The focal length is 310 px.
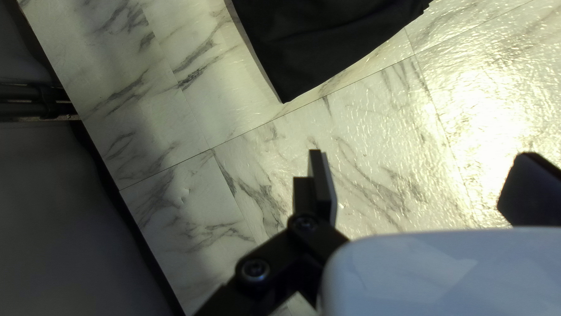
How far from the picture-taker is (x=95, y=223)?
1.479 ft

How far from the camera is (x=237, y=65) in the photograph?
43.9cm

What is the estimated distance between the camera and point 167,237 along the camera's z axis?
1.584ft

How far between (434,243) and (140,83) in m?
0.461

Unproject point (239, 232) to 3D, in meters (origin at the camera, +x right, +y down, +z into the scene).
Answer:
(-0.064, 0.098, 0.475)

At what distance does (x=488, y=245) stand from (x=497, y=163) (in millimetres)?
433

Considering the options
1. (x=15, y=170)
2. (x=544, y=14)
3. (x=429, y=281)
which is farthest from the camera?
(x=544, y=14)

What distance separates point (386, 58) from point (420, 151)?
134 millimetres

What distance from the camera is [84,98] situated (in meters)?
0.459

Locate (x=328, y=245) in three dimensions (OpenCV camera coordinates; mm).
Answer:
(14, 24, 97)

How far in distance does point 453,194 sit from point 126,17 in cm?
51.1

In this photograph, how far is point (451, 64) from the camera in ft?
1.380

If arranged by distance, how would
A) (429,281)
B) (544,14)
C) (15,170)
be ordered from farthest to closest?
(544,14) → (15,170) → (429,281)

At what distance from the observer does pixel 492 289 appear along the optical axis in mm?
68

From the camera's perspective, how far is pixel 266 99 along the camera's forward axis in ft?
1.455

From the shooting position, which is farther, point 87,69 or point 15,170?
point 87,69

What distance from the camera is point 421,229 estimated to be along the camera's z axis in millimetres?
459

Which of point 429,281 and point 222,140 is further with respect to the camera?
point 222,140

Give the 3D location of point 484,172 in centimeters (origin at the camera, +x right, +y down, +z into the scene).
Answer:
(27.7, 0.8, 44.0)

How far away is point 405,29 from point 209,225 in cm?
38.2

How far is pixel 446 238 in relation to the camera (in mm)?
81

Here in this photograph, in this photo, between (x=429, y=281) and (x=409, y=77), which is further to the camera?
(x=409, y=77)
